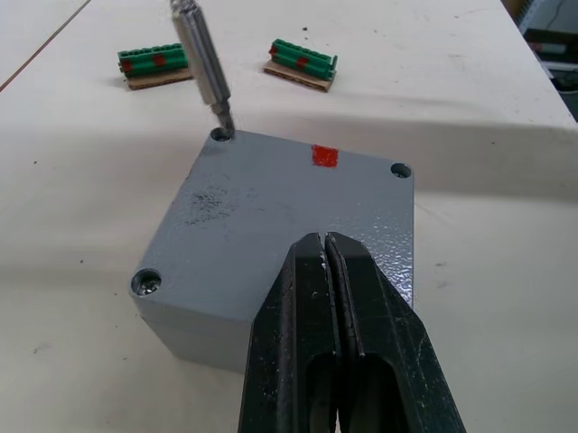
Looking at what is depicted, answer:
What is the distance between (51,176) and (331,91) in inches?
7.12

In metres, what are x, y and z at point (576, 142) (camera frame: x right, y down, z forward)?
(0.191, -0.048, 0.232)

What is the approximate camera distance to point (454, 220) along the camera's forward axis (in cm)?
18.7

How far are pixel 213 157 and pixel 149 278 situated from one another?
49mm

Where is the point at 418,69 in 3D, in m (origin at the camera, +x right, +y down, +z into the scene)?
(0.100, -0.112, 0.272)

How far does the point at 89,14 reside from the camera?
29.8 centimetres

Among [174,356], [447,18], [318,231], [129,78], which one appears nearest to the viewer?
[318,231]

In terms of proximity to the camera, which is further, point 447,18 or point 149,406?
point 447,18

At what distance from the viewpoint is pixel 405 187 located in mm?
125

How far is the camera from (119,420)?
125mm

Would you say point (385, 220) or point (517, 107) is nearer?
point (385, 220)

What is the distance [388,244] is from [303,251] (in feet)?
0.101

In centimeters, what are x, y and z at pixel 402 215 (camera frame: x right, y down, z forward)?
(3.6, 0.0, 11.2)

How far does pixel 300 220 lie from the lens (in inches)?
4.47

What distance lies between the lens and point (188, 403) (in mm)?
130

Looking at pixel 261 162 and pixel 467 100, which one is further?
pixel 467 100

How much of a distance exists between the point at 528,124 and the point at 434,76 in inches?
2.94

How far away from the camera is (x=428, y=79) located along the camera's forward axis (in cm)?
26.5

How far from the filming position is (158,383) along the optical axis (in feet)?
0.433

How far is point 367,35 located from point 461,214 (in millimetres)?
188

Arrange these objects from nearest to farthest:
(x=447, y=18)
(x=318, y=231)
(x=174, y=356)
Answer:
(x=318, y=231) → (x=174, y=356) → (x=447, y=18)

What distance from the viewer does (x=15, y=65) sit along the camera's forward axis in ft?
0.810
